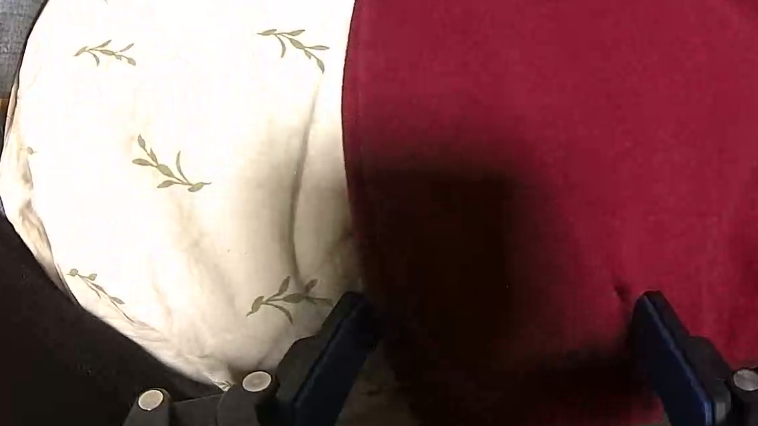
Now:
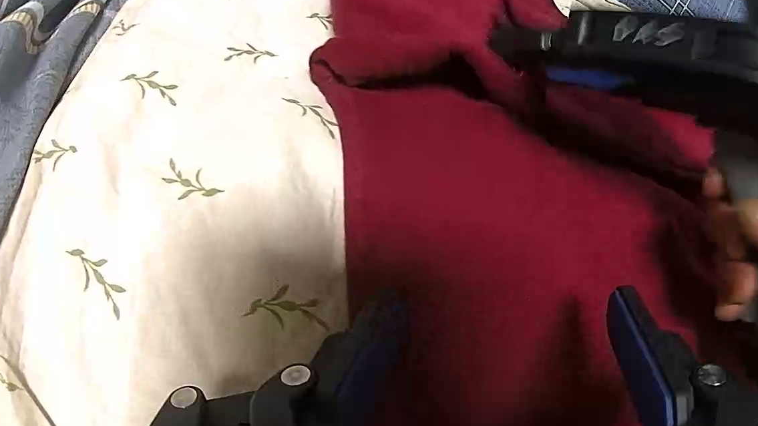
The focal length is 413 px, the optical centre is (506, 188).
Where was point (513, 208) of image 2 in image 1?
out of view
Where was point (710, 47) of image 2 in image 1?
moved
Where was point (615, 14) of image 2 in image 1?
moved
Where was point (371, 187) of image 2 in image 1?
out of view
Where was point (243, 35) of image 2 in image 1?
out of view
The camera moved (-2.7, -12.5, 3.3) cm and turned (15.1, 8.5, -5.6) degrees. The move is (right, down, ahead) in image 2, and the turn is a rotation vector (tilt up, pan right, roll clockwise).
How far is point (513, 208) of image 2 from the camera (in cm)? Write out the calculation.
Match in image 1: out of view, so can't triangulate
Estimated depth: about 16.2 cm
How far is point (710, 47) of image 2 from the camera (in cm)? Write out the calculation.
Match in image 1: it moved, so can't triangulate
Estimated depth: about 10.5 cm
